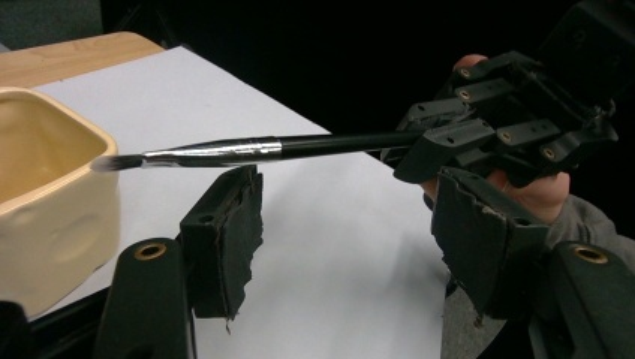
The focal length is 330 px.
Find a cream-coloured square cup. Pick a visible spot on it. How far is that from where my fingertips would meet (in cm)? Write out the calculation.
Where the fingertips would meet: pixel (345, 201), depth ≈ 11.4 cm
Cream-coloured square cup: pixel (45, 202), depth ≈ 15.8 cm
Ahead = object depth − fingertip depth = 15.8 − 11.4 = 4.4 cm
Right of the fingertips ≈ -14.3 cm
Down from the fingertips ≈ 0.4 cm
Distance = √(ahead² + right² + down²) = √(4.4² + (-14.3)² + 0.4²) = 15.0 cm
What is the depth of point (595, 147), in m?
0.16
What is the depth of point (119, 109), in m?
0.37
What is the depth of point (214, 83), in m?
0.49
